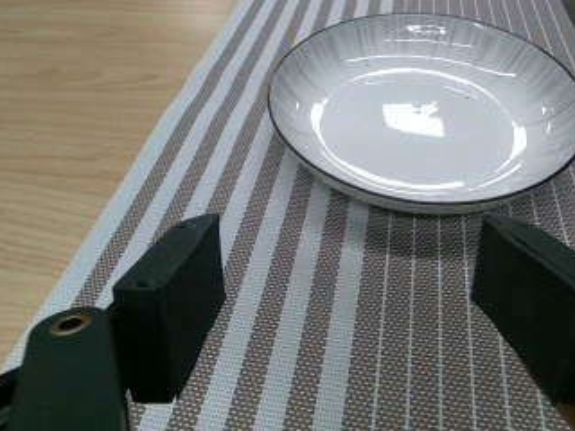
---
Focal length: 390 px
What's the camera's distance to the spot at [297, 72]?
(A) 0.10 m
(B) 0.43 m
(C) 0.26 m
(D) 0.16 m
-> C
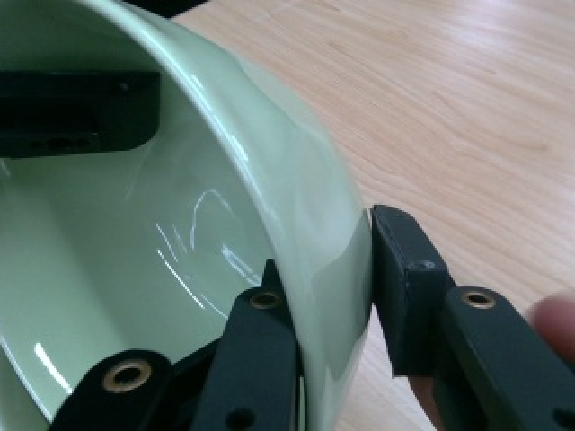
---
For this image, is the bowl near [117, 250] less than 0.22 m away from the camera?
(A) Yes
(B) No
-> A
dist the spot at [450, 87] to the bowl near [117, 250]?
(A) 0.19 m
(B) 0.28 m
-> B
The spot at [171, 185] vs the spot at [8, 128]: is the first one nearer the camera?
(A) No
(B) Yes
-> A
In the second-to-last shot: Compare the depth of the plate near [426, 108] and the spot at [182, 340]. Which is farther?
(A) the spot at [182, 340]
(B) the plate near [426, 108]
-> B
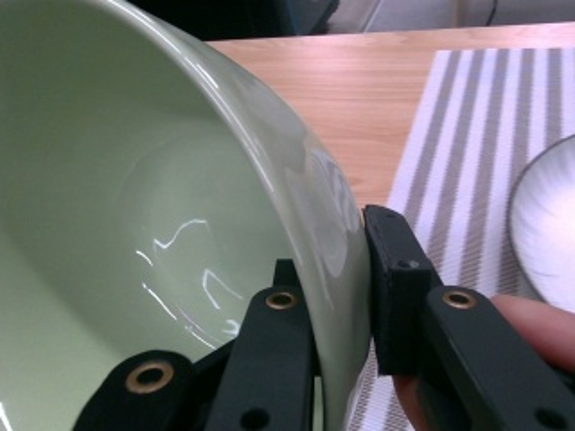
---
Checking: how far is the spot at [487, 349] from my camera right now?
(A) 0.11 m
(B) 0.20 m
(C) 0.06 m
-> C
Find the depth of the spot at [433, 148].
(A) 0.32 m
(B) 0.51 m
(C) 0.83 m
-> A
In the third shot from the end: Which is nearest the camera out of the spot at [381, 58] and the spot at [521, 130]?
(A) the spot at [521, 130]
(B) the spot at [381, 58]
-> A
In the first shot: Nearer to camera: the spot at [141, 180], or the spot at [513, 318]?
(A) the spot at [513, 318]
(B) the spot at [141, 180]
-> A
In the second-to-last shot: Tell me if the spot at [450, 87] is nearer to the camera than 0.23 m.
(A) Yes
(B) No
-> B
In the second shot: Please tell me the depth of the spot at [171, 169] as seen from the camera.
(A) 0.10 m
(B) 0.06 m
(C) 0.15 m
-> C
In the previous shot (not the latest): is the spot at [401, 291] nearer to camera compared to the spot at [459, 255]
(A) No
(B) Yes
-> B
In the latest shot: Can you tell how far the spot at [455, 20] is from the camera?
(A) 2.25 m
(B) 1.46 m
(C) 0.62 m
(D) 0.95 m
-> B
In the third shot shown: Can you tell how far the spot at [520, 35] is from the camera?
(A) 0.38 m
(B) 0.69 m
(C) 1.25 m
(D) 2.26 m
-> A
